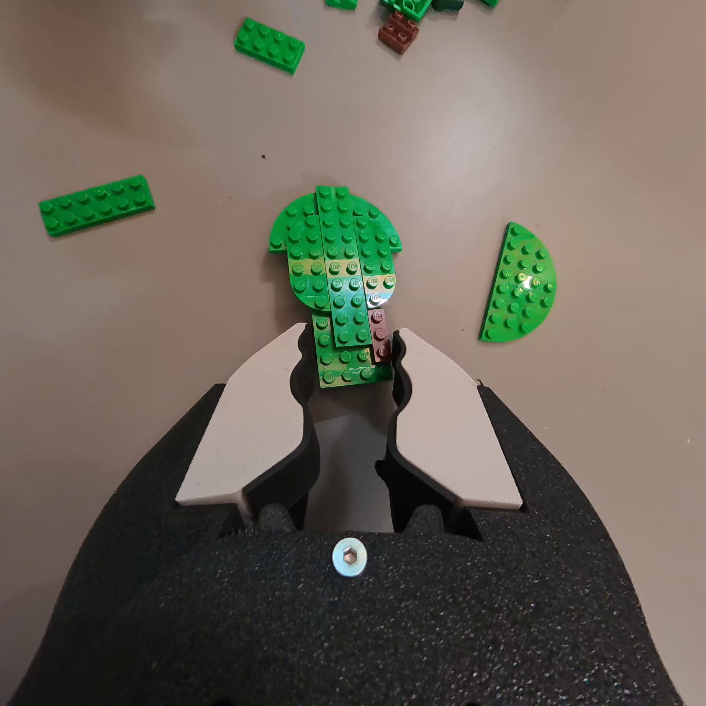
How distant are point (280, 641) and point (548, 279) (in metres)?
0.18

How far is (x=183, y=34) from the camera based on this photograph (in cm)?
15.2

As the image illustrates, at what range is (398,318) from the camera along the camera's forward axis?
5.89 inches

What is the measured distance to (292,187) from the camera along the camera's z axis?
5.93 inches

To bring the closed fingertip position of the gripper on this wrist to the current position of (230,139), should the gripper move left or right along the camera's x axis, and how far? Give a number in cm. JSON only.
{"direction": "left", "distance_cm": 6.3}

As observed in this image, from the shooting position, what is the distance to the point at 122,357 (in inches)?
5.49

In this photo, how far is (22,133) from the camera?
143mm

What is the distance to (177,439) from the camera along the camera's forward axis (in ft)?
0.24

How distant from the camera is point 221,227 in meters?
0.15

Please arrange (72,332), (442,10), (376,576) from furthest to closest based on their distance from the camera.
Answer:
1. (442,10)
2. (72,332)
3. (376,576)

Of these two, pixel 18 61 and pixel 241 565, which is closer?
pixel 241 565

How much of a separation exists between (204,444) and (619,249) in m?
0.21

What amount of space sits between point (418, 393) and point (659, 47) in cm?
25.7

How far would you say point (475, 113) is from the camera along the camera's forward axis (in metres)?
0.16

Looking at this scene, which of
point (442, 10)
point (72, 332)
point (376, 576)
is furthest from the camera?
point (442, 10)

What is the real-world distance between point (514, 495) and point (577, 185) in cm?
17.9

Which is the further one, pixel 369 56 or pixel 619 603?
pixel 369 56

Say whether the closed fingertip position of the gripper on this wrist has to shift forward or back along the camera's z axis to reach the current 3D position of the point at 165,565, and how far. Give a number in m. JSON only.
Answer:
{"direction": "back", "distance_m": 0.092}

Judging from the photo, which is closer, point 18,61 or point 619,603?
point 619,603

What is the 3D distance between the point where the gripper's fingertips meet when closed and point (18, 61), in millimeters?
212

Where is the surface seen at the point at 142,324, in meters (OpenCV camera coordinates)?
(-0.100, -0.013, 0.141)

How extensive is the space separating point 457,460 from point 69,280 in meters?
0.18

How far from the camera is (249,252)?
0.482 feet

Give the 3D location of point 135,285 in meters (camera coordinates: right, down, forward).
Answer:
(-0.105, -0.033, 0.142)

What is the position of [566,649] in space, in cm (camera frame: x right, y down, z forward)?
(2.9, 4.0, 4.0)

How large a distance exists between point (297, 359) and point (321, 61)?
16.5 cm

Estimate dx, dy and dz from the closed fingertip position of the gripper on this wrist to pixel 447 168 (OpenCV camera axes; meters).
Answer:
(0.049, -0.087, 0.014)
